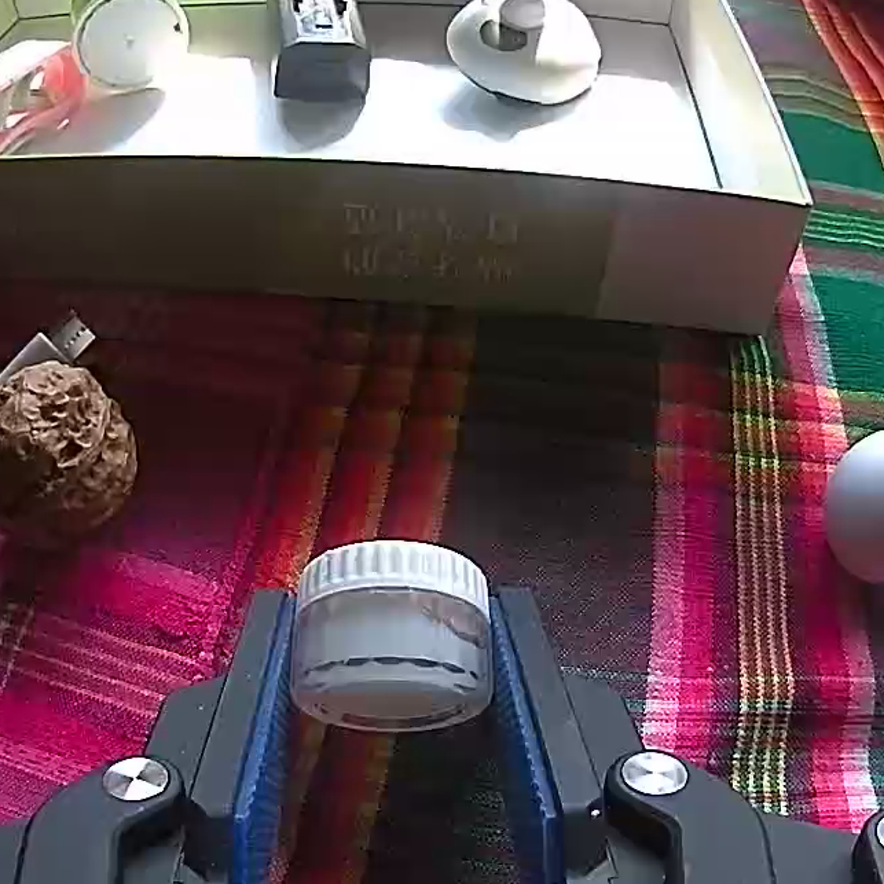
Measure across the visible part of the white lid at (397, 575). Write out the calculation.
Physical size ≈ 2.5 cm
Edges: (303, 573), (486, 578)
Size in pixels = √((486 − 303)² + (578 − 573)²) = 183 px
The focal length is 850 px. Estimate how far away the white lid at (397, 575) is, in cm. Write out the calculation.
Distance from the camera = focal length × physical size / size in pixels = 850 × 2.5 / 183 = 11.6 cm
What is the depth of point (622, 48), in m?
0.241
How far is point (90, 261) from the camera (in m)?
0.173
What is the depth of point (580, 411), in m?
0.155
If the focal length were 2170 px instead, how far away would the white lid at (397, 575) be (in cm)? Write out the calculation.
Distance from the camera = focal length × physical size / size in pixels = 2170 × 2.5 / 183 = 29.6 cm
